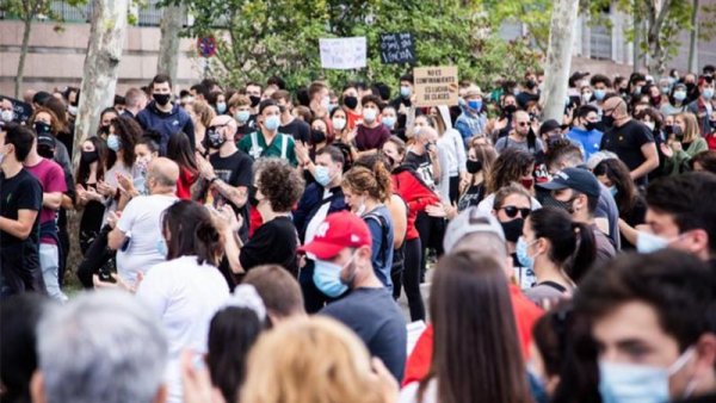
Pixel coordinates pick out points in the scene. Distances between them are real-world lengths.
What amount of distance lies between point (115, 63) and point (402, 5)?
11148 mm

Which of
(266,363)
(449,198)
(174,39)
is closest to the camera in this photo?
(266,363)

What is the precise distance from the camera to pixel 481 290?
17.5 ft

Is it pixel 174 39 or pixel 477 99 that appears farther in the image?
pixel 174 39

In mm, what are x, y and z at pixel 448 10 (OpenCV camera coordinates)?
(1673, -3556, 29219)

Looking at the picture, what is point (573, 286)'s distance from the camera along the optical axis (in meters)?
7.28

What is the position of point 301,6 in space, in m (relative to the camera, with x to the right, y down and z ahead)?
(-0.97, -3.35, 26.98)

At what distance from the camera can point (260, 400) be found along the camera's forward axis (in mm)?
4250

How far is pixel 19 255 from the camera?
11.2 metres

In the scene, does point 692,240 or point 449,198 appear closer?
point 692,240

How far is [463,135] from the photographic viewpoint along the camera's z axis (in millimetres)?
20547

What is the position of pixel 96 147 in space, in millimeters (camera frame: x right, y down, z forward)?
(-2420, -502, 14539)

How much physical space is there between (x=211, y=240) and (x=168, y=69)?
20.3m

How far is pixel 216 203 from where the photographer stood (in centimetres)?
1238

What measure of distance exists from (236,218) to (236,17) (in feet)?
55.3

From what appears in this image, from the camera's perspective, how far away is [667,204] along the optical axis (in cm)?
646

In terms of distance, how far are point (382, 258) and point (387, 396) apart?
518 centimetres

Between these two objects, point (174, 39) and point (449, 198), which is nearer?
point (449, 198)

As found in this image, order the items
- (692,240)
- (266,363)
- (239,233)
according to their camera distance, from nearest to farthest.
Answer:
(266,363) → (692,240) → (239,233)

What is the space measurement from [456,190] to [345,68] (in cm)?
717

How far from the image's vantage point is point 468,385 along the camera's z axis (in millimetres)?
5195

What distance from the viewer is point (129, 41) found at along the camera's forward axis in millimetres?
34250

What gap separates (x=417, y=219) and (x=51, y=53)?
810 inches
